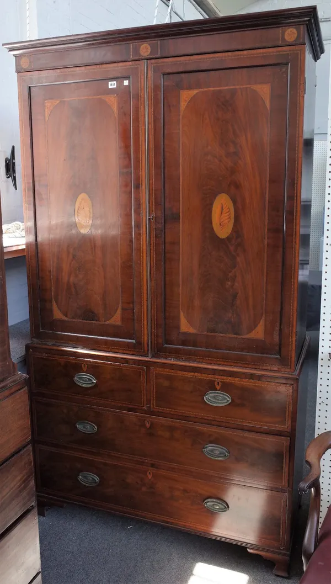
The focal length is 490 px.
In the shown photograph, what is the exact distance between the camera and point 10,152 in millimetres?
2430

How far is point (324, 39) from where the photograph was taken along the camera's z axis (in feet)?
14.3

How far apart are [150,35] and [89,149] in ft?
1.56

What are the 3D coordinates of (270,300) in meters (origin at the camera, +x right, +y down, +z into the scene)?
(0.38, 0.03, 1.79)

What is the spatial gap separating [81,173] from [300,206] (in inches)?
34.4

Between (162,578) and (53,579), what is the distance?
0.42m

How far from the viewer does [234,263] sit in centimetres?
182

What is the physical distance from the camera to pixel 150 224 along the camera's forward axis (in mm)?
1914

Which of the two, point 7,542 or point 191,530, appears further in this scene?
point 191,530

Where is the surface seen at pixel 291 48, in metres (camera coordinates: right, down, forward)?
(0.41, -0.80, 1.61)

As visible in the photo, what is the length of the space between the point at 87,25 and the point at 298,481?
257 cm

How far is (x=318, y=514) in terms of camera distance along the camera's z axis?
131cm

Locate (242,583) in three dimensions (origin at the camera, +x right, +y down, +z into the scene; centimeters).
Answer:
(29, 112, 188)

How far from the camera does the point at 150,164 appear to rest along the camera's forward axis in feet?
6.15

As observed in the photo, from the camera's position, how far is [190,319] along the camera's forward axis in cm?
193

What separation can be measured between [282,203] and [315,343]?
112 inches

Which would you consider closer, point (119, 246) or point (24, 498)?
point (24, 498)

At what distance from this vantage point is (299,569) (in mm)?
1945

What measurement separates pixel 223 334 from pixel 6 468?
35.1 inches

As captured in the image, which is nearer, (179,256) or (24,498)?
(24,498)

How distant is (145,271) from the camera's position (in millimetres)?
1955

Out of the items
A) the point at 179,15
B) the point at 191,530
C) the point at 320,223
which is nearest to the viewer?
the point at 191,530

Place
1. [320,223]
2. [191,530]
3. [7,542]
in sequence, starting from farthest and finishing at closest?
1. [320,223]
2. [191,530]
3. [7,542]
